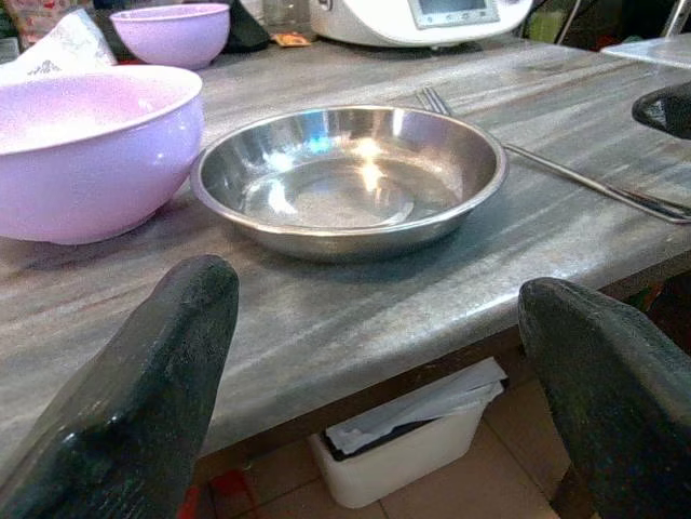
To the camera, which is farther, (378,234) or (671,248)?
(671,248)

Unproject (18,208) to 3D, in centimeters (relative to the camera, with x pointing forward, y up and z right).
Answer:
(17.7, 2.1, -13.5)

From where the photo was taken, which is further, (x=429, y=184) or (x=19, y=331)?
(x=429, y=184)

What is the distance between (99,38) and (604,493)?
621 millimetres

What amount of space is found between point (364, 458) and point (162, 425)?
69.4cm

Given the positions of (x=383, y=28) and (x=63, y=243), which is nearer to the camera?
(x=63, y=243)

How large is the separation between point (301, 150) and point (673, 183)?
212 mm

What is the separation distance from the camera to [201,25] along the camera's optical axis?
503mm

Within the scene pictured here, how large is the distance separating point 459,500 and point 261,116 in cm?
77.4

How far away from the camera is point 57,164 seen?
16.9 cm

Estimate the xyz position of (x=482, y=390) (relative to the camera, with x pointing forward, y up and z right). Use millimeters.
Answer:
(691, -209, 210)

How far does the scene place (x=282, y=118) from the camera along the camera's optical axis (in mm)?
264

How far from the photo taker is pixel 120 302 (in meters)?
0.180

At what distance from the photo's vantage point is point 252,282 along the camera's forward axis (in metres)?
0.187

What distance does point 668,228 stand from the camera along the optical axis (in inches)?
8.18

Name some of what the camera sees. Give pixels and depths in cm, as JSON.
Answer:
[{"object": "steel bowl", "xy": [352, 173], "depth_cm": 25.7}]

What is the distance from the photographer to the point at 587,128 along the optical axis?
0.313m

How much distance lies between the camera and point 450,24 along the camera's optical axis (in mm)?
528
